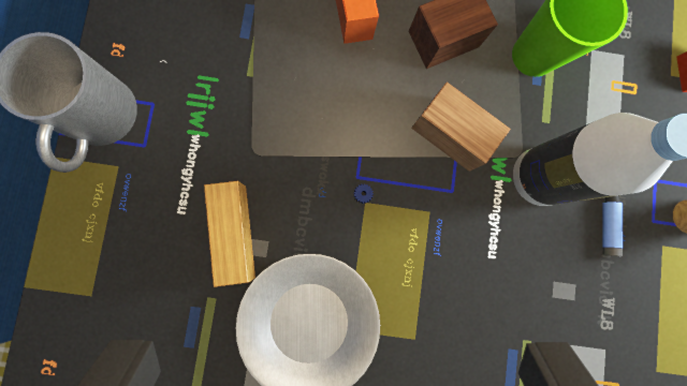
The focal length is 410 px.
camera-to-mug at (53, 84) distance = 40.7 cm.
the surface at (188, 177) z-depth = 43.4 cm.
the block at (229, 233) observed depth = 38.8 cm.
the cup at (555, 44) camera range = 38.7 cm.
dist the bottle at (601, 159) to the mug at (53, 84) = 50.6 cm.
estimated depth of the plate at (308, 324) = 42.0 cm.
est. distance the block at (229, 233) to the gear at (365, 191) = 14.5 cm.
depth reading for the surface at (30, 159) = 55.3 cm.
